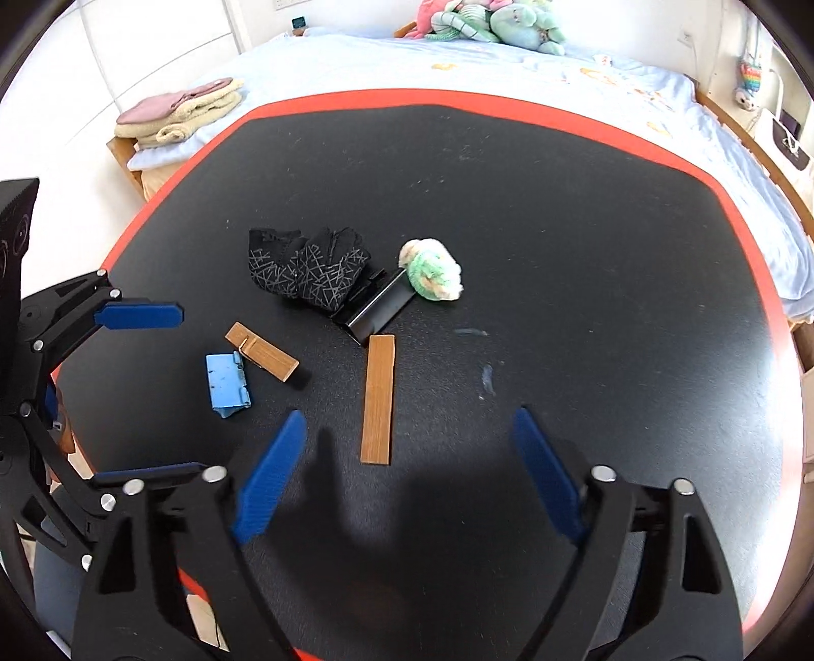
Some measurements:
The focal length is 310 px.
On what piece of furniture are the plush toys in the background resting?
On the bed.
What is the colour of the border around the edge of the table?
The border around the edge of the table is red.
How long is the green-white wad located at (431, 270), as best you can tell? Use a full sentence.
The physical length of the green-white wad located at (431, 270) comes to roughly 37 millimetres.
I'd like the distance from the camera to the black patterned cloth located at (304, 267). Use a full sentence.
The z-distance from the camera to the black patterned cloth located at (304, 267) is 146 millimetres.
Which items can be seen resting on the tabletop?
The tabletop holds a black patterned fabric item, a black glossy object, a green and white fluffy wad, a blue clip, a wooden clothespin and a flat wooden stick.
